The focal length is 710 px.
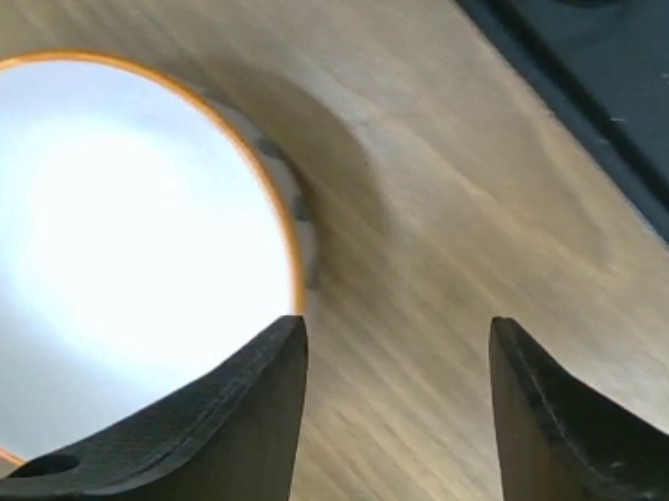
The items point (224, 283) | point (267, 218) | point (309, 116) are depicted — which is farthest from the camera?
point (309, 116)

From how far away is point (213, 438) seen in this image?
0.089 meters

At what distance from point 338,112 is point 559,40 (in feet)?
0.222

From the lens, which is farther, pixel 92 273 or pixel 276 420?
pixel 92 273

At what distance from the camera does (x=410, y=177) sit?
211mm

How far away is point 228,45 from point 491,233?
0.097 m

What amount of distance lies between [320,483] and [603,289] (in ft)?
0.368

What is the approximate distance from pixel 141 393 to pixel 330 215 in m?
0.074

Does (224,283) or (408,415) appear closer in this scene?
(224,283)

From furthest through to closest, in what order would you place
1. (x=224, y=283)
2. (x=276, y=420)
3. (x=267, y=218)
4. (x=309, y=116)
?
(x=309, y=116) > (x=224, y=283) > (x=267, y=218) > (x=276, y=420)

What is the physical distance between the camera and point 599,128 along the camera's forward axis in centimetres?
19.5

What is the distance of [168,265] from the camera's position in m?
0.197

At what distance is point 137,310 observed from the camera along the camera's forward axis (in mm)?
201

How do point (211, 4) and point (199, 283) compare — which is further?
point (211, 4)

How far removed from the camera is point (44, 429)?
197 mm

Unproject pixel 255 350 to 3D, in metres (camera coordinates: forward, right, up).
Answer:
(0.126, -0.014, -0.017)

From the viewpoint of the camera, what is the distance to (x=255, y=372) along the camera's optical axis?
0.372 feet

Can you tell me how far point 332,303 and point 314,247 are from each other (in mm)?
22

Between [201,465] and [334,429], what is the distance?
0.151 metres

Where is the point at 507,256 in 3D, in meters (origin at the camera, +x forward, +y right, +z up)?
(0.207, 0.052, -0.002)

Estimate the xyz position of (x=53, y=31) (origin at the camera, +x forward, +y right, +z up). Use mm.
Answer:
(230, -87, 68)

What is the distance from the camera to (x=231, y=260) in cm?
19.0

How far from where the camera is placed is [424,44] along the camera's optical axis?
20.2cm
